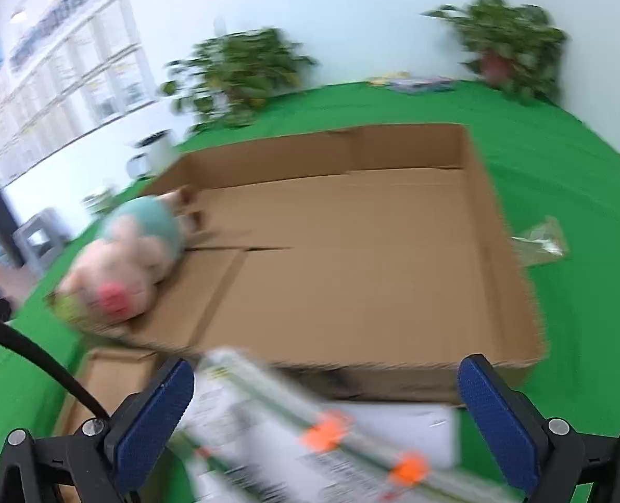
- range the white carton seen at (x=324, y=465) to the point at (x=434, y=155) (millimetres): 442
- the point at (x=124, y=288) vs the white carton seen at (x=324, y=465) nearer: white carton seen at (x=324, y=465)
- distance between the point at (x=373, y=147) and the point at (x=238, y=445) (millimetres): 438
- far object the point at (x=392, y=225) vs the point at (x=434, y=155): point at (x=434, y=155)
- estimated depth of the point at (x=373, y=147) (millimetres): 463
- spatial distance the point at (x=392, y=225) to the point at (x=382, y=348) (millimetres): 156
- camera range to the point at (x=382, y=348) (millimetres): 235
